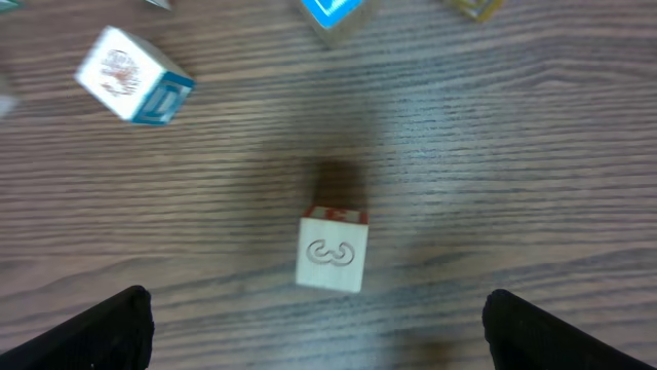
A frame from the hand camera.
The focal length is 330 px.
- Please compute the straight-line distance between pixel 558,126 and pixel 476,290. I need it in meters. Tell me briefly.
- Taking depth into account, pixel 558,126 and pixel 476,290 are 0.089 m apart.
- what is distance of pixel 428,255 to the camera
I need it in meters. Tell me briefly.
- From the lens, pixel 428,255 is about 0.170 m away.
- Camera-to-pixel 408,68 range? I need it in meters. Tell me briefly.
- From the lens, pixel 408,68 is about 0.161 m away.
